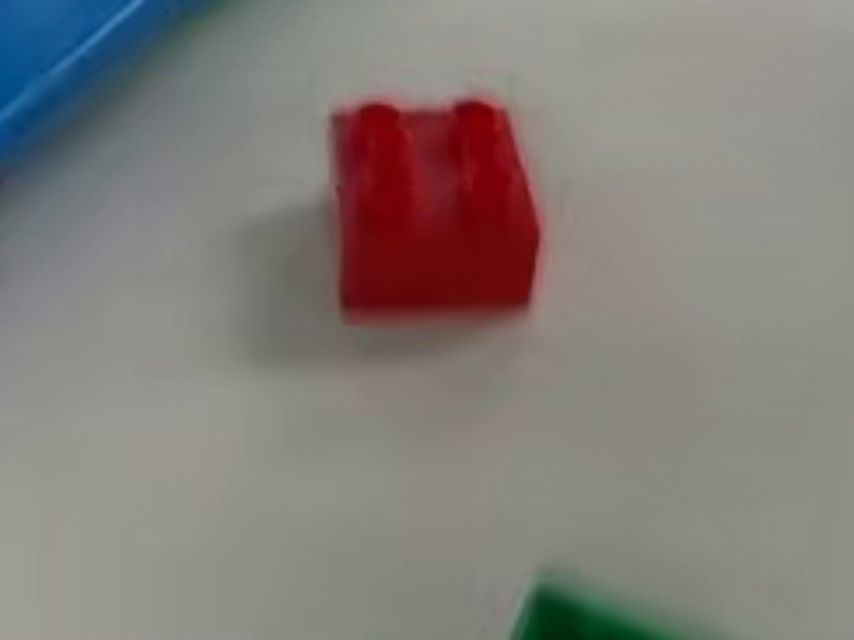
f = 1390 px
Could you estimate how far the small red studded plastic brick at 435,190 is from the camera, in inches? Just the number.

8.6

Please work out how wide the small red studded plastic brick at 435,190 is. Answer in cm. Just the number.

3.0

